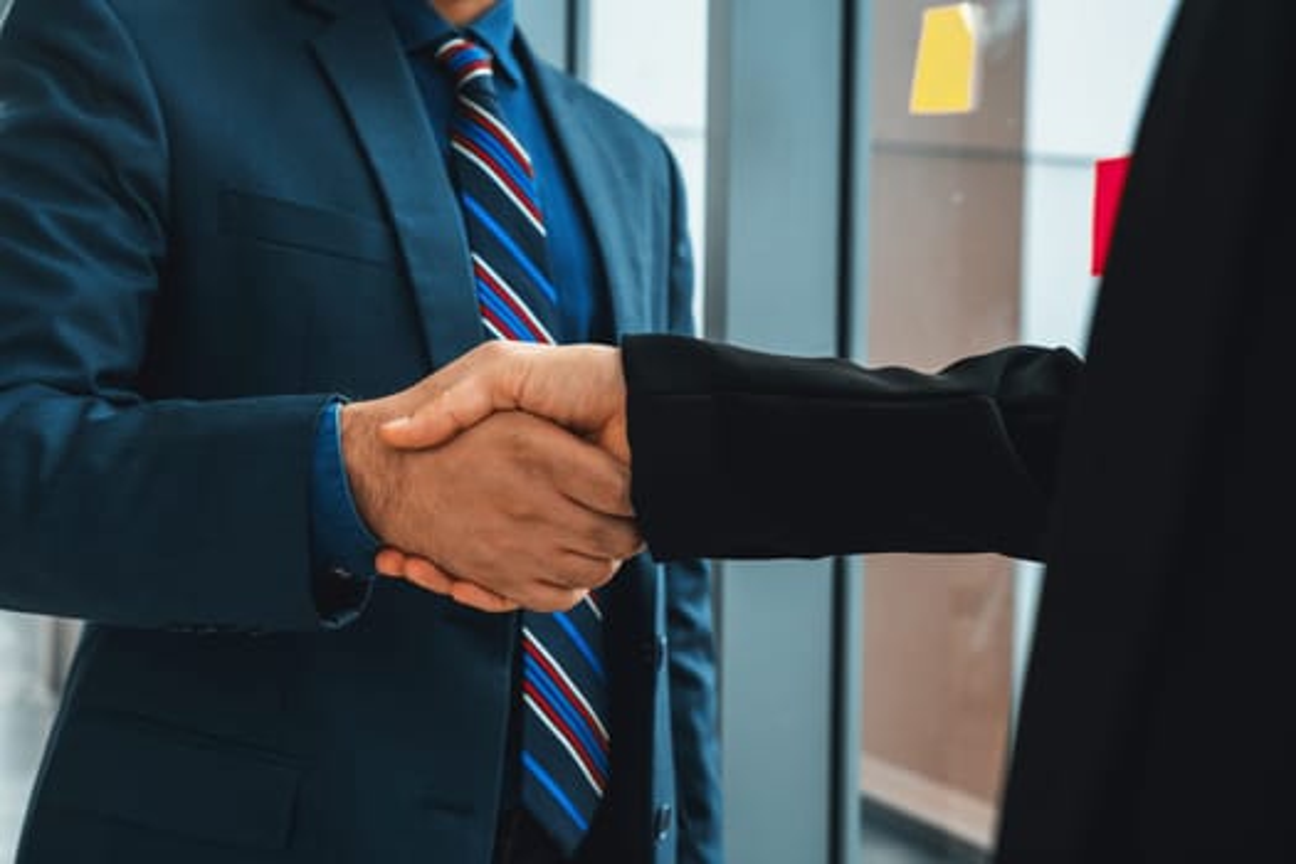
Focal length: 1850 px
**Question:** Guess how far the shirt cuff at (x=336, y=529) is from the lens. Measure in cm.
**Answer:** 100 centimetres.

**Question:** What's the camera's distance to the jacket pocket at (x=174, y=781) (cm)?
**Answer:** 105 centimetres.

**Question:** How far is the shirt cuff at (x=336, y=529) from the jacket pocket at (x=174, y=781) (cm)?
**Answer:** 18 centimetres.

